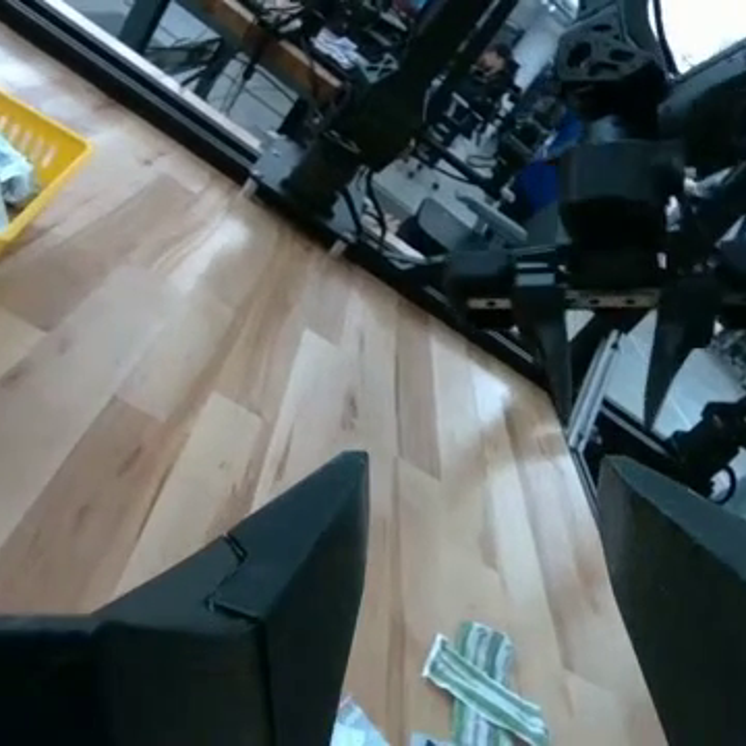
- tool-frame move to the green-striped packet at [512, 713]: 35 mm right, 232 mm down, 176 mm forward
